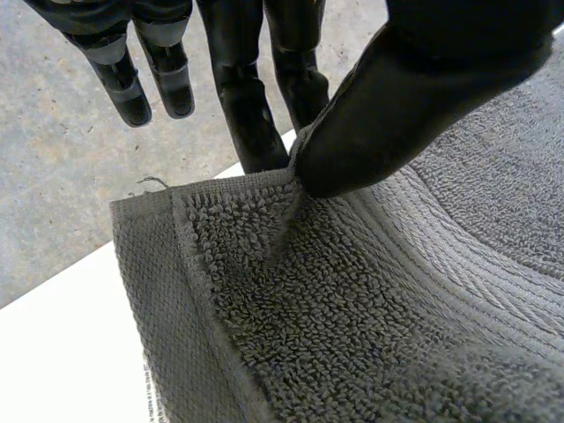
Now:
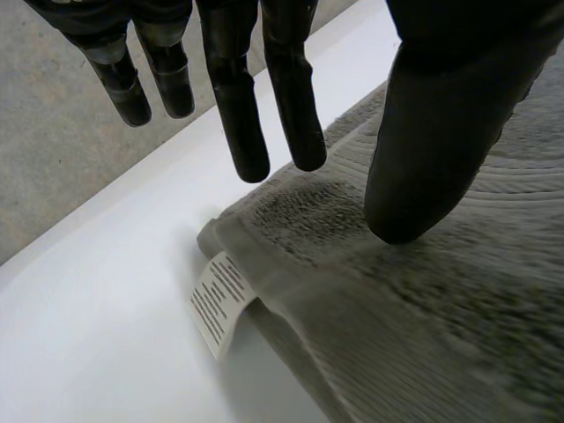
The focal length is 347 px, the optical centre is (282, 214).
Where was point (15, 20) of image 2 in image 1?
[32, 87]
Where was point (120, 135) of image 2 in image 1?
[117, 199]
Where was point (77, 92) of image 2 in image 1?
[80, 154]
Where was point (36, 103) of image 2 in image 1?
[37, 163]
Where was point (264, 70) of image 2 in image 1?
hidden
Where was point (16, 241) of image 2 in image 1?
out of view
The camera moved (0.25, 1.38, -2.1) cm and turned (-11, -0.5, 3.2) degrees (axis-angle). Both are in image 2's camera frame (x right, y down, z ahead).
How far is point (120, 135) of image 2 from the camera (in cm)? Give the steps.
Match in image 1: (117, 199)
Lens distortion: small
Corrected for the turn = (117, 199) rotated by (11, 0.5, -3.2) degrees = (114, 141)
Disparity in x = 114 - 120 = -6 px, too small to triangulate
Depth ≈ 53.0 cm
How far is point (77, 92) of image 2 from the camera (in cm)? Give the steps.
Match in image 1: (80, 154)
Lens distortion: small
Corrected for the turn = (80, 154) rotated by (11, 0.5, -3.2) degrees = (69, 95)
Disparity in x = 69 - 77 = -8 px, too small to triangulate
Depth ≈ 48.9 cm
